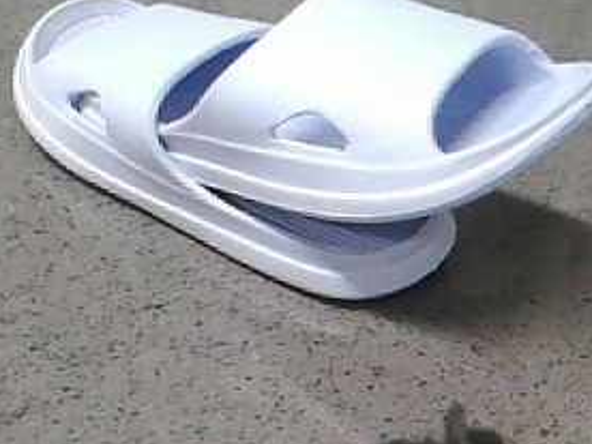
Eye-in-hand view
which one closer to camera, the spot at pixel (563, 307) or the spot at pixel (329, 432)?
spot at pixel (329, 432)

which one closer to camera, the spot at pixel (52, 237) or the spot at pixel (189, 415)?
spot at pixel (189, 415)

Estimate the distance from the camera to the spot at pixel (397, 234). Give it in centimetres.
40.2

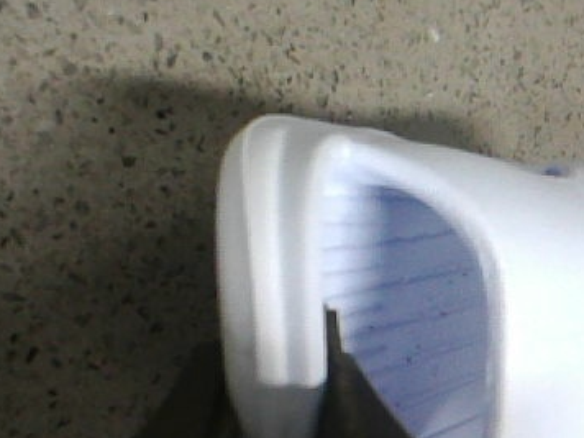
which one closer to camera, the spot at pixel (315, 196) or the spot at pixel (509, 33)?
spot at pixel (315, 196)

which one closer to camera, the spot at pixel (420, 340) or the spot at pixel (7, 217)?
spot at pixel (7, 217)

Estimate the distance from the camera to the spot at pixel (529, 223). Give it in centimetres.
15.7

